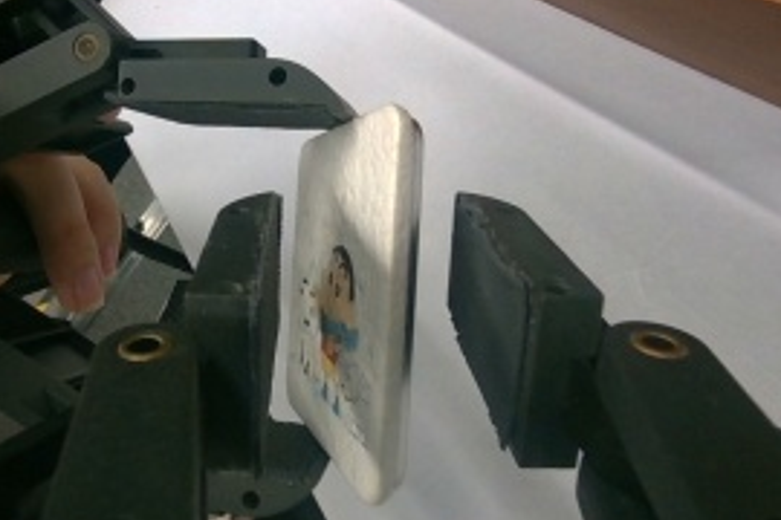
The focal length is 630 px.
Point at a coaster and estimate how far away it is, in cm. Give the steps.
Position in the image: (360, 160)
Endpoints: (343, 473), (363, 116)
Span in the image = sqrt((363 - 343)^2 + (473 - 116)^2) = 358 px
Real span ≈ 5.6 cm
Distance from the camera = focal length * real span / span in the image = 630 * 5.6 / 358 = 9.9 cm
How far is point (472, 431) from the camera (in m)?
0.177
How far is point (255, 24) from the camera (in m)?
0.319
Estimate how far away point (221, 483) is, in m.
0.104
